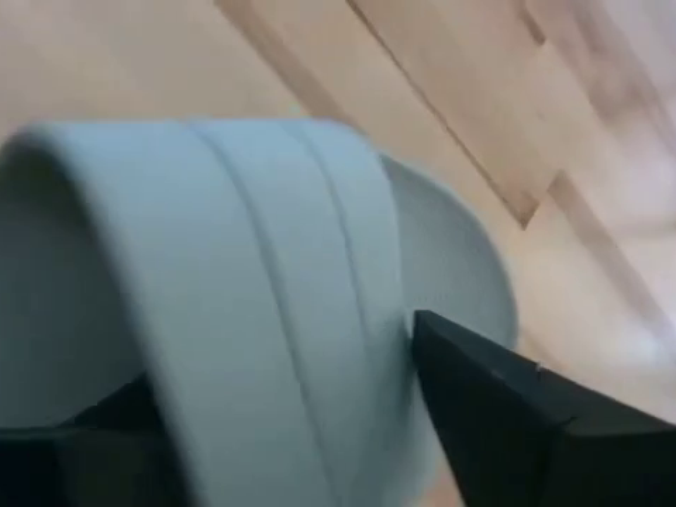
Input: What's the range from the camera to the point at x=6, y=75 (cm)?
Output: 10.6 cm
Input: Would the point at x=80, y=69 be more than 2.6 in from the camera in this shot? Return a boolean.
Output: true
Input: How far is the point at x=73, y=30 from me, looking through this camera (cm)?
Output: 11.5 cm
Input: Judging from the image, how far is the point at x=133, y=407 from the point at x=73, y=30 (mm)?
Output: 107 mm
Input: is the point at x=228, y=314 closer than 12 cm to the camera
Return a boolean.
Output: true
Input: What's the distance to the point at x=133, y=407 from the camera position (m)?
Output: 0.059 m
